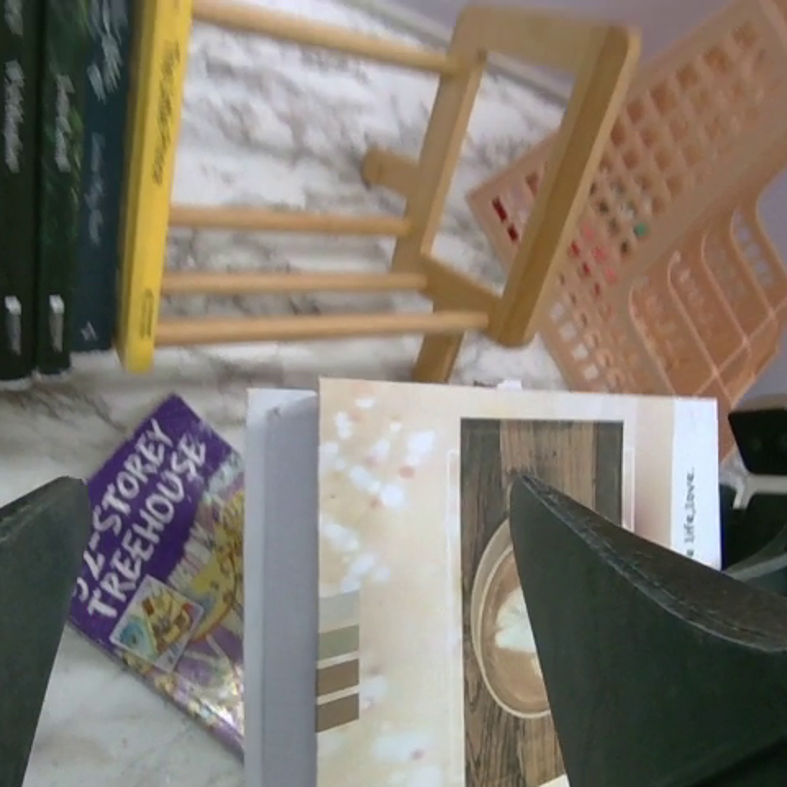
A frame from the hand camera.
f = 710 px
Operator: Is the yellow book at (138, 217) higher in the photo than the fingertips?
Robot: Yes.
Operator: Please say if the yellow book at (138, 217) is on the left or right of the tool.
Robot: Left for the yellow book at (138, 217).
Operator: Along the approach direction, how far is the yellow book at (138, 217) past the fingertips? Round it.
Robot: Around 0.15 m forward.
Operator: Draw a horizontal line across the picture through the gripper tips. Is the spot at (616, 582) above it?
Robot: No.
